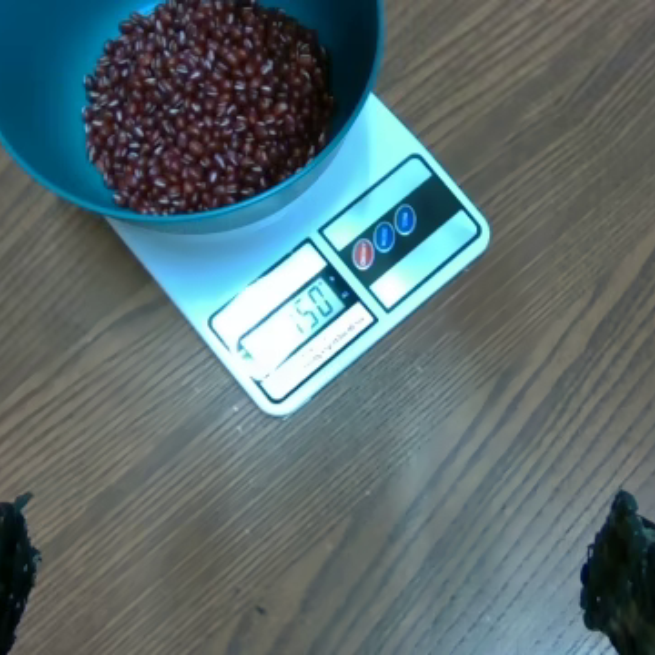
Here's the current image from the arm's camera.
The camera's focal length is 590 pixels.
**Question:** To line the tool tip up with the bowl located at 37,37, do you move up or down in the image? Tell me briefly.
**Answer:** In the picture, up.

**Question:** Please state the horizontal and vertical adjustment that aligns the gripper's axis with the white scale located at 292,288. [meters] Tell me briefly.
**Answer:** It's 0.014 m left and 0.041 m down.

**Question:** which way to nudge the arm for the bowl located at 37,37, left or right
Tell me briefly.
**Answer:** For the bowl located at 37,37, it's left.

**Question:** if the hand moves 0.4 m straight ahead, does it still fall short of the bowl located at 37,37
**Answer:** nope

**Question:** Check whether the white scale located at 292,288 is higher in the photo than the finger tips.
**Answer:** Yep.

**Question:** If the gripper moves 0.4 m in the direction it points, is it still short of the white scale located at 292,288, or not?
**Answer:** nope

